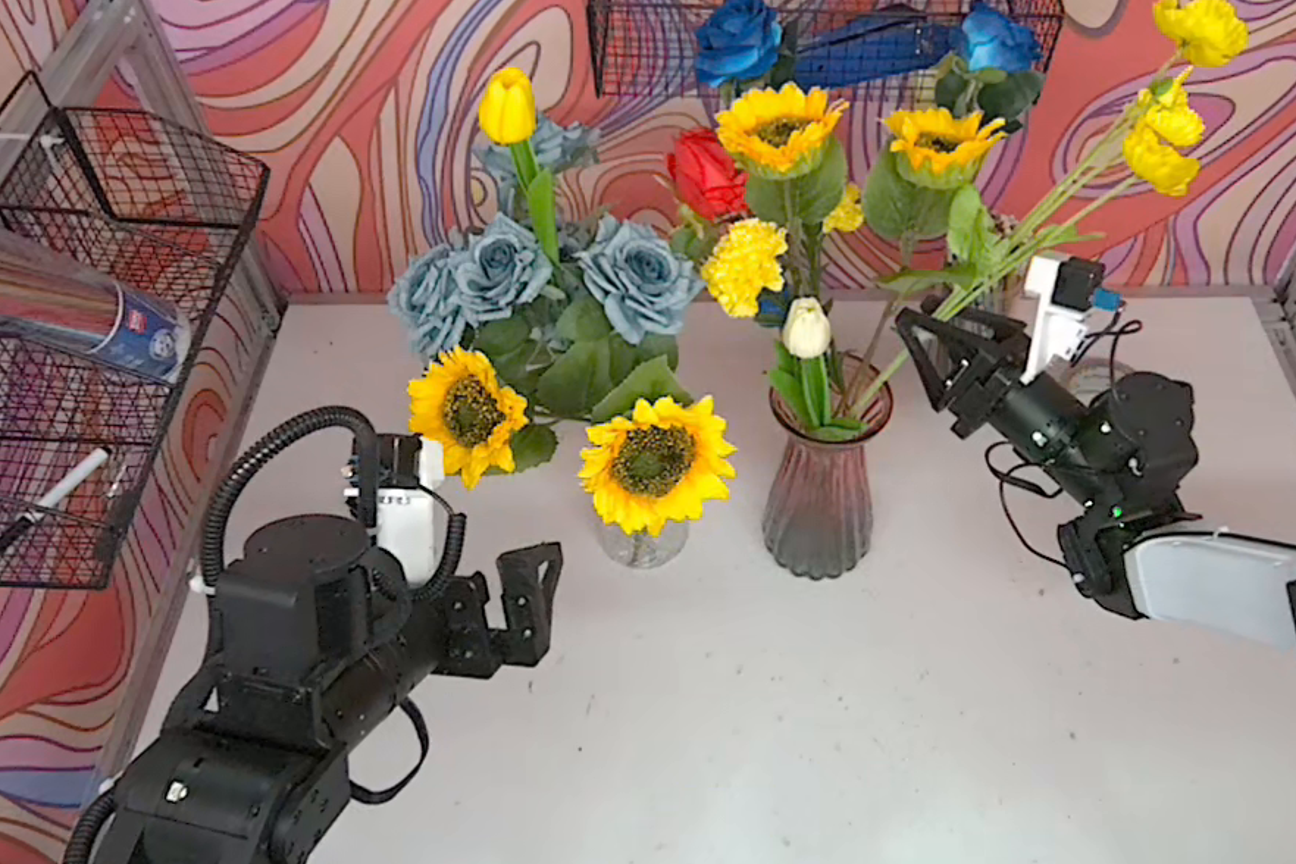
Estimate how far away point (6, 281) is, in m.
0.679
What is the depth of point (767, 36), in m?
0.763
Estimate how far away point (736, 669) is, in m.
0.943
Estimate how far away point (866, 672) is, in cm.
93.4
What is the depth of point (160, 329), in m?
0.781
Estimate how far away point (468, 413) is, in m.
0.723
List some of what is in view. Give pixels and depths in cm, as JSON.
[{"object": "blue object in basket", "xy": [864, 49], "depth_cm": 92.0}]
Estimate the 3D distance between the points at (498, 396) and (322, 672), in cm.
23.9
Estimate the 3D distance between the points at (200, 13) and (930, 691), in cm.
89.9
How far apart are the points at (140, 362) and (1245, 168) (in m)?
1.064
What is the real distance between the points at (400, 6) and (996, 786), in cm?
86.6
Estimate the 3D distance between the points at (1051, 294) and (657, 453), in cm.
30.5
